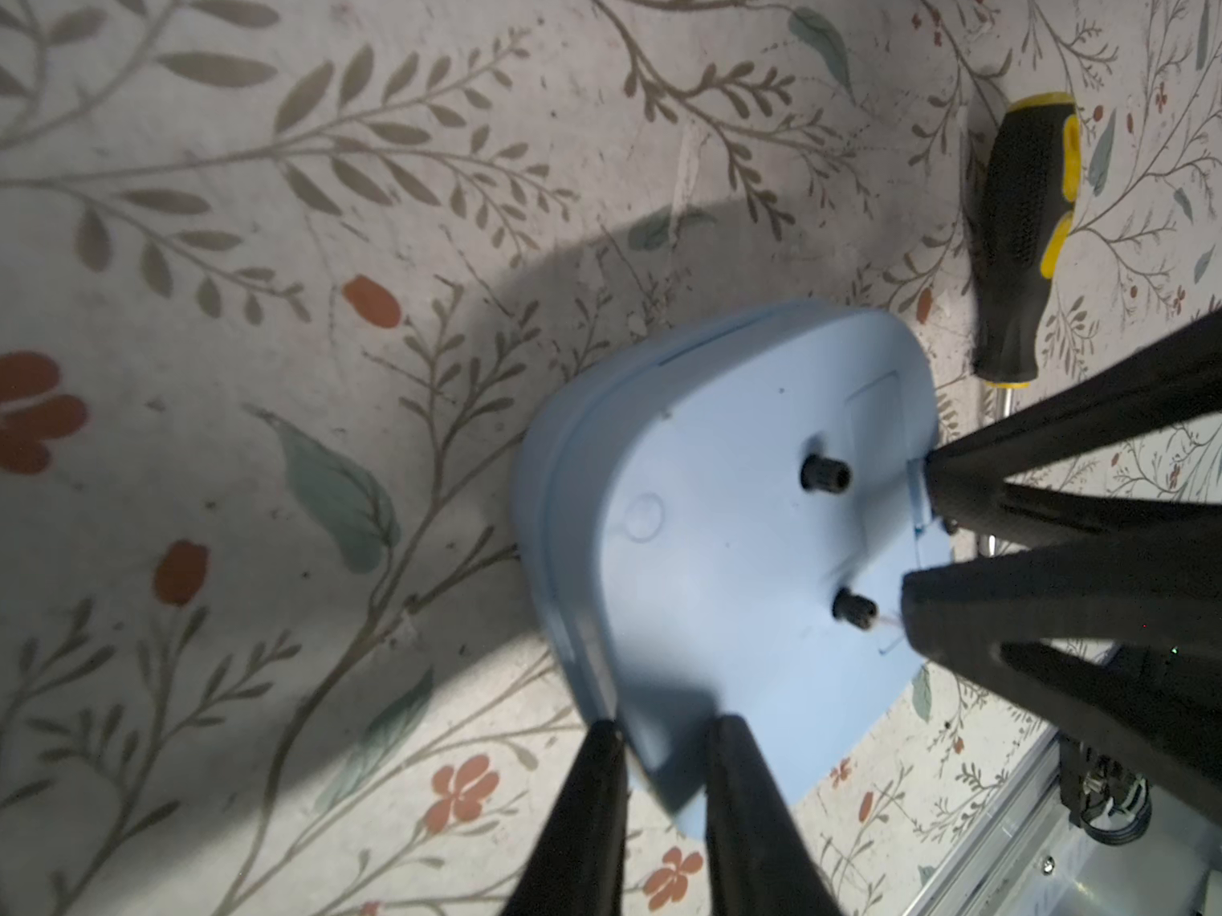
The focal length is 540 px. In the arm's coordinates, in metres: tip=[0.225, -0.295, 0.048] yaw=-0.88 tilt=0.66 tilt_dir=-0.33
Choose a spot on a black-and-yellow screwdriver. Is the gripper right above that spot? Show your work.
Black-and-yellow screwdriver: pixel (1033, 163)
Going straight down, the gripper lands at: (659, 745)
Gap right in the image ≈ 0.136 m
Gap up in the image ≈ 0.116 m
Image right, in the arm's axes = (cos(yaw), sin(yaw)) = (cos(-0.88), sin(-0.88)) = (0.637, -0.771)
Image up, in the arm's axes = (-sin(yaw), cos(yaw)) = (0.771, 0.637)
Move = gap right × image right + gap up × image up = 0.136 × (0.637, -0.771) + 0.116 × (0.771, 0.637) = (0.176, -0.031) m
New position = tip + move = (0.225, -0.295) + (0.176, -0.031) = (0.401, -0.326) m
Distance to move = √(0.176² + (-0.031)²) = 0.179 m
Lined up (within 0.02 m)? 0.179 ≥ 0.02, so no
